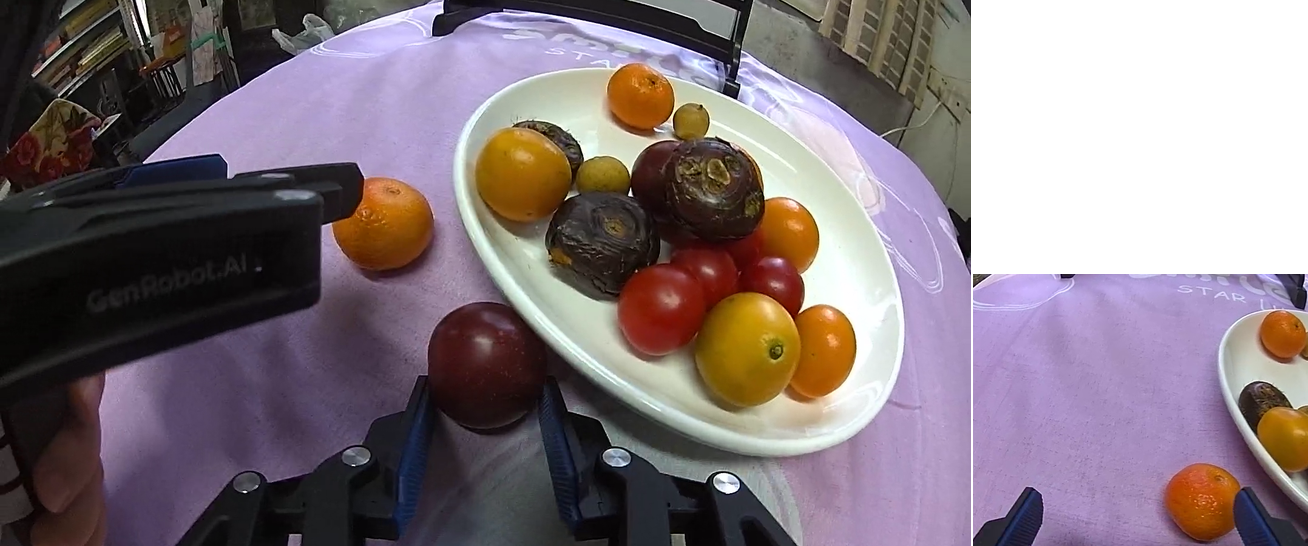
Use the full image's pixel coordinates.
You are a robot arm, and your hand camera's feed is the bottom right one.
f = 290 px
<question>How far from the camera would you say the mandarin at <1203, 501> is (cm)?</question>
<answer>approx. 13.4 cm</answer>
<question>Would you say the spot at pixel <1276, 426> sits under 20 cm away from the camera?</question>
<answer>yes</answer>
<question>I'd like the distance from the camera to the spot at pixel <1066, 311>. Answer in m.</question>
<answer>approx. 0.288 m</answer>
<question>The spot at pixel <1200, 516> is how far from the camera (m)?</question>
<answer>approx. 0.132 m</answer>
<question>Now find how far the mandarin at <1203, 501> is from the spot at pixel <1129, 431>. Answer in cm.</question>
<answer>approx. 7.7 cm</answer>
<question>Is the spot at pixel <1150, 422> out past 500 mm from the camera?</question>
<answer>no</answer>
